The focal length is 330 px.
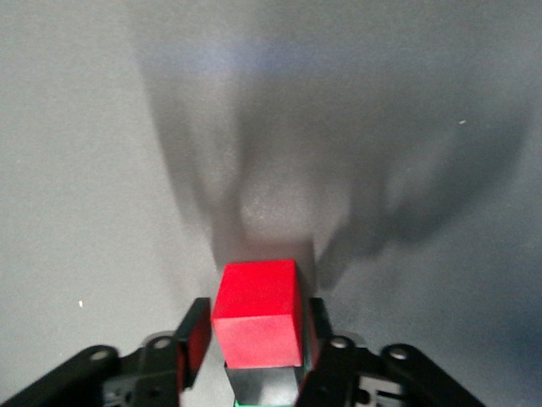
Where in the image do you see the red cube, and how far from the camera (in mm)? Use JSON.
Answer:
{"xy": [257, 315], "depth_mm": 130}

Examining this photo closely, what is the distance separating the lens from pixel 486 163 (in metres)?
0.126

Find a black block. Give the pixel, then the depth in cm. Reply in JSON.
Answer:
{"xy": [263, 387], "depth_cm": 16.0}

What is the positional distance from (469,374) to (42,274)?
24.5 cm

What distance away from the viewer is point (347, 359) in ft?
0.349

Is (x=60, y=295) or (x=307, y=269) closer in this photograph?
(x=307, y=269)

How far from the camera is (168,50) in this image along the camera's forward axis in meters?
0.114

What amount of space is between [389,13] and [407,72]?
2.0 centimetres

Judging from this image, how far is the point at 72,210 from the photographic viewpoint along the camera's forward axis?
15.2 cm

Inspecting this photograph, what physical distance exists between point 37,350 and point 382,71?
25.2 cm

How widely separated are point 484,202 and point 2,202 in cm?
21.4

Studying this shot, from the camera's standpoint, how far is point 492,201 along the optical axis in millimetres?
133

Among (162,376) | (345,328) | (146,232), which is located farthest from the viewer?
(345,328)

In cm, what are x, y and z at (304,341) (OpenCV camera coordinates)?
(1.6, 7.2, 17.2)

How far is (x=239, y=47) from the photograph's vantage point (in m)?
0.112

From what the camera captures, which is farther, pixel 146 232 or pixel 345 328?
pixel 345 328

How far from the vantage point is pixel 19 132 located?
13.3 cm

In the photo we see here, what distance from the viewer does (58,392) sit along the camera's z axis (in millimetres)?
91

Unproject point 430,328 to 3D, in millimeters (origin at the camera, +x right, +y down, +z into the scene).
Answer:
(83, 65, 172)
